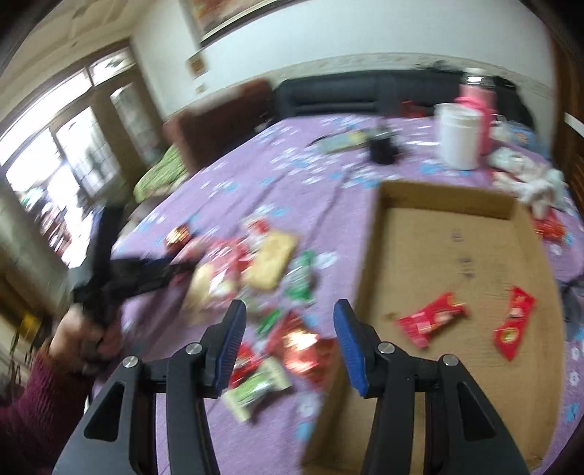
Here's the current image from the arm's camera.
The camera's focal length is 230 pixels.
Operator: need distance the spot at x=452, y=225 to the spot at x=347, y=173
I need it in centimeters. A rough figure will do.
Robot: It comes to 20 cm.
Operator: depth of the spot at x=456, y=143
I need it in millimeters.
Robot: 270 mm or so.
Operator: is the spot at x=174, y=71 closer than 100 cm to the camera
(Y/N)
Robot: N
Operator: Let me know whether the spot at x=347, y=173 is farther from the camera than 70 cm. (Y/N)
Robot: N
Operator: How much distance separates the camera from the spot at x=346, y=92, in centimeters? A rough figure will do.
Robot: Maybe 118 cm.
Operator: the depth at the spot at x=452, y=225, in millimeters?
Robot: About 218 mm.
